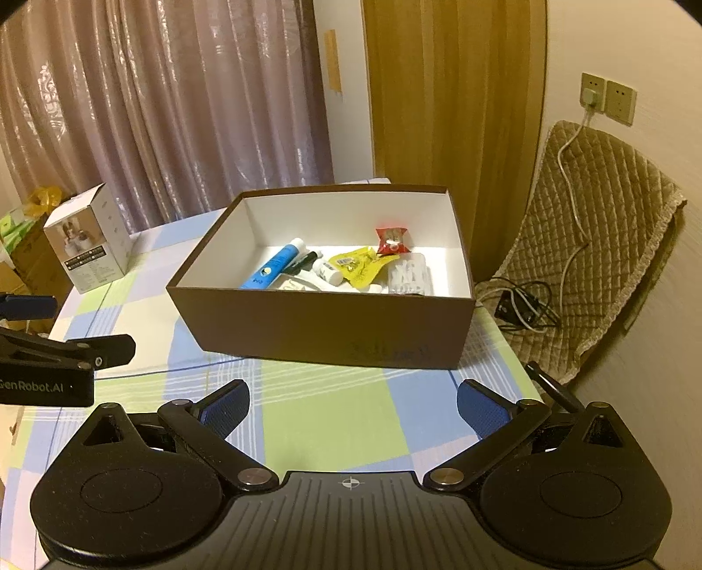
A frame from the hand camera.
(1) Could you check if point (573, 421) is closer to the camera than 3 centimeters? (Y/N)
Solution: N
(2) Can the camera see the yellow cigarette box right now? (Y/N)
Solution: N
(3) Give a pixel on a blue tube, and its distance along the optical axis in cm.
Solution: (274, 265), 49.9 centimeters
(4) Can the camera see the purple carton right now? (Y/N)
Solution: N
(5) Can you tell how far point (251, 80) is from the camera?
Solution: 117.1 centimeters
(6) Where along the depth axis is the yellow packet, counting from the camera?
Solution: 48.1 centimeters
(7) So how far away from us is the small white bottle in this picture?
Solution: 47.6 centimeters
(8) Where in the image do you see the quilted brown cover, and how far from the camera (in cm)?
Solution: (592, 246), 59.0 centimeters
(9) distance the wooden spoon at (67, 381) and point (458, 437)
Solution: I can't spot any wooden spoon.
